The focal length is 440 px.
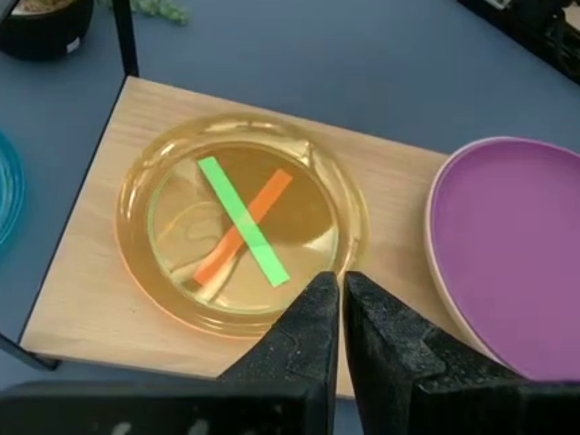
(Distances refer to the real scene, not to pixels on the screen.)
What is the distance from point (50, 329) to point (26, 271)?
0.071m

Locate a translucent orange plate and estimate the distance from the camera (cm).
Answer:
[230, 223], 28.3 cm

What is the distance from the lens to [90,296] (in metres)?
0.246

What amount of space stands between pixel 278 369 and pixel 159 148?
0.820ft

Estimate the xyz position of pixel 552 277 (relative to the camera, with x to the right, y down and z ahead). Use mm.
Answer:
(191, 43, 307)

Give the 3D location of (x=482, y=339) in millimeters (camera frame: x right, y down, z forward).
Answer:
(114, 72, 252)

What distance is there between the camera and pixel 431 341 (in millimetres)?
68

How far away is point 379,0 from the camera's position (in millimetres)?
517

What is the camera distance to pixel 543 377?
0.841 feet

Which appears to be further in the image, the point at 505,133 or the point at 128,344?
the point at 505,133

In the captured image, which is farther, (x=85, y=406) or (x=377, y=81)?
(x=377, y=81)

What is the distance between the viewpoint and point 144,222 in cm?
26.7

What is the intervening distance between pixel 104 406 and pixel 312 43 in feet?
1.519

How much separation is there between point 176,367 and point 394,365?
0.198 meters

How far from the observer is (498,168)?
0.326m

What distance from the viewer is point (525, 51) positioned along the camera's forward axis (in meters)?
0.541

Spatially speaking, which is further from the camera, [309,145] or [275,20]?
[275,20]

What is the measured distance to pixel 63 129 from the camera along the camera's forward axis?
1.115ft
